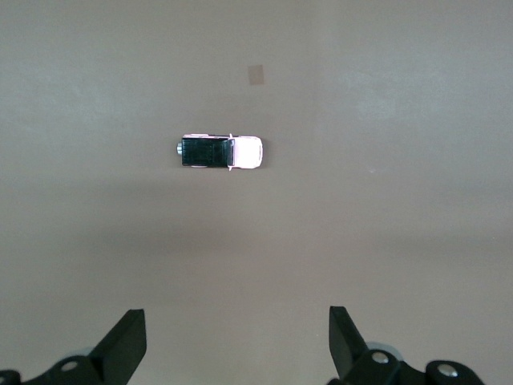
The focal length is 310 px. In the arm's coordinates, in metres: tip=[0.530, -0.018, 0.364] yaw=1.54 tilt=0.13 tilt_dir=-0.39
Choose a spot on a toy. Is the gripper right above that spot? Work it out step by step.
Toy: at (221, 151)
Spot straight below the gripper: (262, 187)
Error right in the image ≈ -0.062 m
Error up in the image ≈ 0.063 m
Image right, in the arm's axes = (cos(yaw), sin(yaw)) = (cos(1.54), sin(1.54)) = (0.031, 1.000)
Image up, in the arm's axes = (-sin(yaw), cos(yaw)) = (-1.000, 0.031)
Move = error right × image right + error up × image up = -0.062 × (0.031, 1.000) + 0.063 × (-1.000, 0.031) = (-0.065, -0.060) m
Goal = tip + move = (0.530, -0.018) + (-0.065, -0.060) = (0.465, -0.078) m
Distance to move = √((-0.065)² + (-0.060)²) = 0.088 m
Lined up (within 0.02 m)? 0.088 ≥ 0.02, so no
